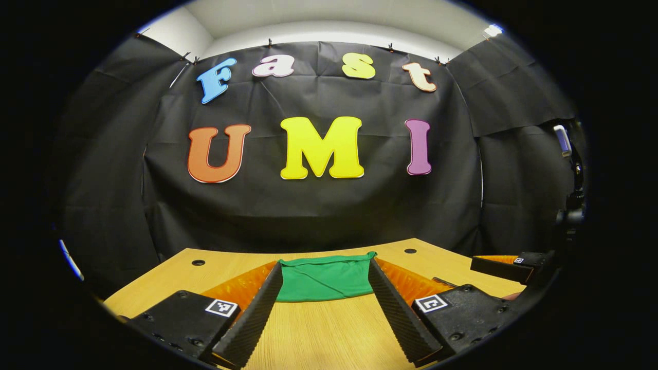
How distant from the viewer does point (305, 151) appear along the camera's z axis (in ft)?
1.995

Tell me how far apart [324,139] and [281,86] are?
14.10 inches

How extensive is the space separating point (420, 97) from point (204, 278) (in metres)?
1.297

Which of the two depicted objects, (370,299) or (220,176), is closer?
(370,299)

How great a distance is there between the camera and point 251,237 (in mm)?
587

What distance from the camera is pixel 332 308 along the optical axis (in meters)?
0.281

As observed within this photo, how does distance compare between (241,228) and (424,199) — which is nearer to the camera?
(241,228)

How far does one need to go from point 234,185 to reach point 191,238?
1.262 feet

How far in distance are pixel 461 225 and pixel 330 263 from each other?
28.84 inches

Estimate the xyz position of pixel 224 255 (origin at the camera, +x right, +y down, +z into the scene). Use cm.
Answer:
(-40.4, 30.1, 49.9)

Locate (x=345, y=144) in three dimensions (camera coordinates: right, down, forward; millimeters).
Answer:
(69, -194, 627)

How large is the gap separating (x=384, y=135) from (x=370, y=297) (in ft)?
2.196

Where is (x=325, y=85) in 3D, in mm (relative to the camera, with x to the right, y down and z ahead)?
(-10, -523, 609)

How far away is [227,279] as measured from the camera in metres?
0.354

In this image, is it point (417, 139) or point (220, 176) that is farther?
point (417, 139)

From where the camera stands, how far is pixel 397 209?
0.680 meters

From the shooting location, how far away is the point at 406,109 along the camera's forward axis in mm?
656

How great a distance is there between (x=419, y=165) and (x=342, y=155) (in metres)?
0.373

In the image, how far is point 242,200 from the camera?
575 millimetres

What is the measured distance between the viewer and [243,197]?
0.576 m

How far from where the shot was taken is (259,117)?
59.1 cm
